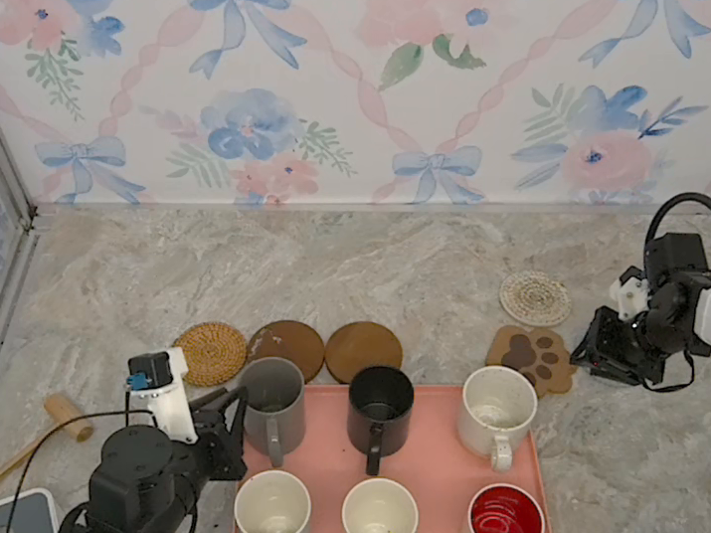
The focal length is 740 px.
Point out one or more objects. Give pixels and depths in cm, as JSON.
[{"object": "plain brown wooden coaster", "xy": [348, 348], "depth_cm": 105.0}, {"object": "multicolour stitched round coaster", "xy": [536, 297], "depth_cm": 111.0}, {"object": "brown wooden coaster white streak", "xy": [287, 340], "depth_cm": 105.8}, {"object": "cream ceramic mug", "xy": [380, 517], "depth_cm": 88.4}, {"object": "cream mug blue handle", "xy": [273, 509], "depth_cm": 87.4}, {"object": "wooden mallet", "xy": [59, 411], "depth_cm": 97.7}]
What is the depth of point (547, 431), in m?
0.982
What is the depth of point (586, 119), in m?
1.135
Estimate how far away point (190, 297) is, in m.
1.116
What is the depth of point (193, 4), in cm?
99.0
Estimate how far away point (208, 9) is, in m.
1.002
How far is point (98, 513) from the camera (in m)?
0.599
